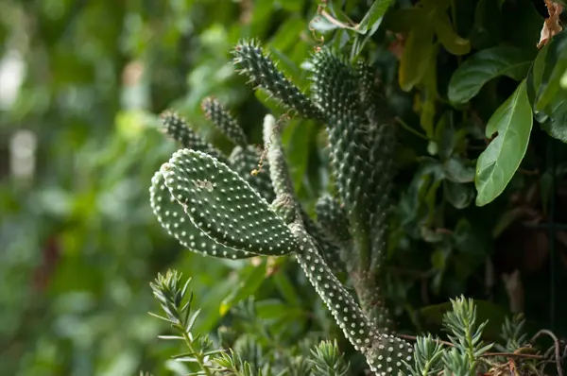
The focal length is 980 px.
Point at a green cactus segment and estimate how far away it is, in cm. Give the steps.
Position in the image: (346, 135)
Opposite edges: (329, 52), (365, 235)
Span in the image = √((365 - 329)² + (235 - 52)²) = 187 px
True span ≈ 12.5 cm
Depth = focal length · true span / span in the image = 980 · 12.5 / 187 = 65.5 cm
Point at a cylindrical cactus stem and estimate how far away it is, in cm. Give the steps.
Position in the image: (272, 78)
Opposite edges: (236, 46), (322, 118)
Span in the image = √((322 - 236)² + (118 - 46)²) = 112 px
True span ≈ 7.3 cm
Depth = focal length · true span / span in the image = 980 · 7.3 / 112 = 63.9 cm
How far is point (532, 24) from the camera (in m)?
0.642
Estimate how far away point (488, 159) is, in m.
0.593
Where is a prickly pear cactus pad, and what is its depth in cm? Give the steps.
Position in the image: (225, 205)
Opposite edges: (169, 161), (288, 252)
Span in the image = √((288 - 169)² + (252 - 161)²) = 150 px
True span ≈ 9.0 cm
Depth = focal length · true span / span in the image = 980 · 9.0 / 150 = 58.8 cm
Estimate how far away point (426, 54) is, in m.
0.677
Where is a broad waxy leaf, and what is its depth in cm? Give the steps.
Position in the image: (504, 145)
Opposite edges: (482, 205), (524, 80)
Span in the image = √((524 - 482)² + (205 - 80)²) = 132 px
True span ≈ 7.9 cm
Depth = focal length · true span / span in the image = 980 · 7.9 / 132 = 58.7 cm
